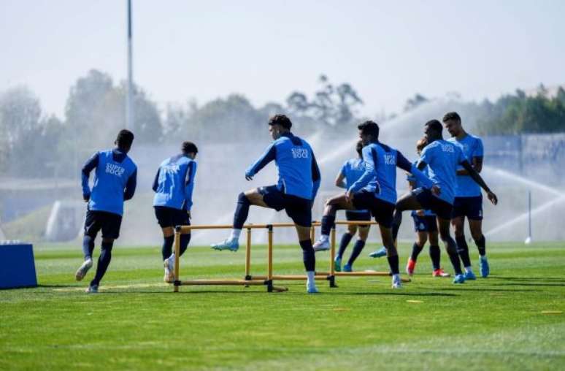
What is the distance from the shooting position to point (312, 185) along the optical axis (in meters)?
14.0

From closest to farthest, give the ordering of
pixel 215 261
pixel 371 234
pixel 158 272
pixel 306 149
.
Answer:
pixel 306 149 → pixel 158 272 → pixel 215 261 → pixel 371 234

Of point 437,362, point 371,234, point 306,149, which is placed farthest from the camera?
point 371,234

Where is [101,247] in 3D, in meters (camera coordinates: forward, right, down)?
(14.98, -2.48, 0.85)

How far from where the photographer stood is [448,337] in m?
9.05

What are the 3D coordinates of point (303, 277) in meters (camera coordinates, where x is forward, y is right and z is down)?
(15.20, 0.29, 1.29)

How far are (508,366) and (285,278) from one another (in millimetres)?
8058

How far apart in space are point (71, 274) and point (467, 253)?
811 cm

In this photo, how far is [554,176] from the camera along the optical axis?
67.3 meters

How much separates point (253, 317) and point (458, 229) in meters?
6.76

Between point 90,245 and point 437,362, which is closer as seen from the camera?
point 437,362

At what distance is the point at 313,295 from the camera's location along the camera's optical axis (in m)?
13.6

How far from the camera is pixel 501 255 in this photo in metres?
27.2

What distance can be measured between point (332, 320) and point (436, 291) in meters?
4.03

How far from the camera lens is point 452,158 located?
15766 millimetres

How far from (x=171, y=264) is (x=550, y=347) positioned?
28.3 feet

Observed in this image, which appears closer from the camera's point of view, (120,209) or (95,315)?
(95,315)

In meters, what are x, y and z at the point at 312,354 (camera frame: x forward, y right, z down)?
(8.02, 0.22, 1.24)

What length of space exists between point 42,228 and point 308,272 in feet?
208

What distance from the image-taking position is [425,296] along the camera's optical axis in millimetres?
13133

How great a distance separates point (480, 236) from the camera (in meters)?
17.4

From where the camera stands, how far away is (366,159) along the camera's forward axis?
46.8ft

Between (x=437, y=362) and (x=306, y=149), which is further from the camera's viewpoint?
(x=306, y=149)
